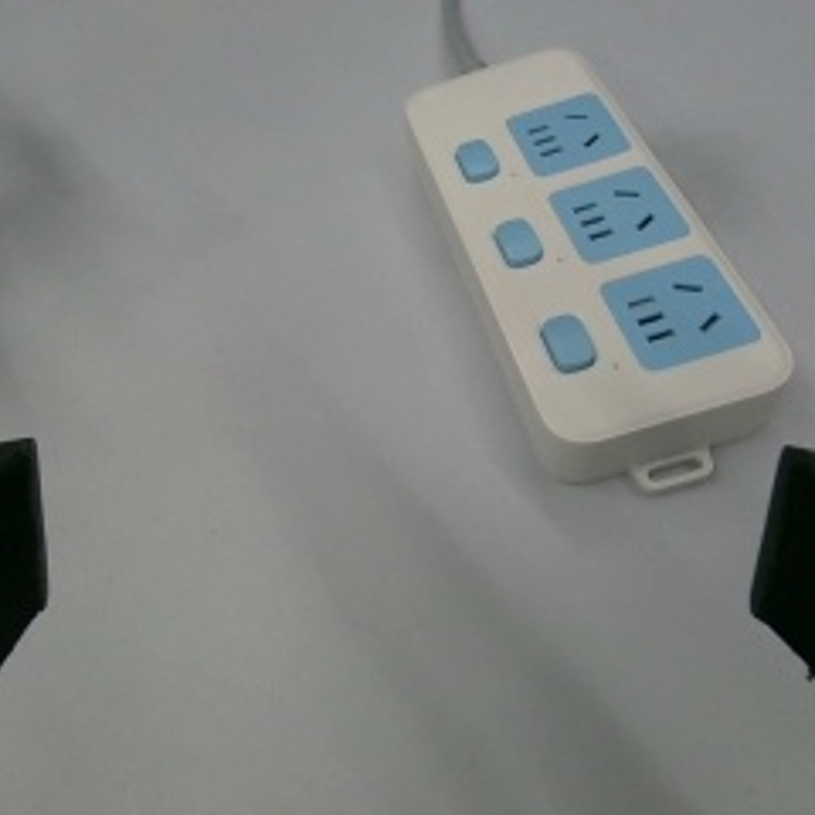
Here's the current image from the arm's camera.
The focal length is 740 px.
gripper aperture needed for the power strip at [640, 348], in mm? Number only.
73
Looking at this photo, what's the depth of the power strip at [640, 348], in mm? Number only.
210
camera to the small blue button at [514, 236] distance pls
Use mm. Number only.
238
